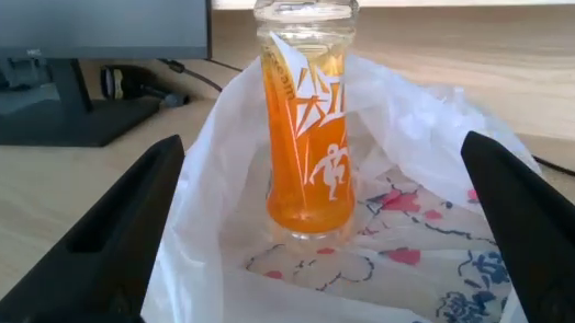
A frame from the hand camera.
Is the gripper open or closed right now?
The gripper is open.

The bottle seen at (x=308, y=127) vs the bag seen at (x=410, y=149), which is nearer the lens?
The bottle is nearer.

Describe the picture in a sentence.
A bottle with an orange label stands in a white plastic bag with a printed pattern, seen between two dark gripper fingers.

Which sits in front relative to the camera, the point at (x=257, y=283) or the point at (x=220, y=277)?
The point at (x=220, y=277).

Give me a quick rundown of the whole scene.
A bottle of yellowish drink with an orange and white label sits upright in an open white plastic bag on a light wooden surface. The bag has red and dark blue printing, and a dark gripper finger is visible on each side. Behind it on the left are a monitor on a black stand and some dark cables.

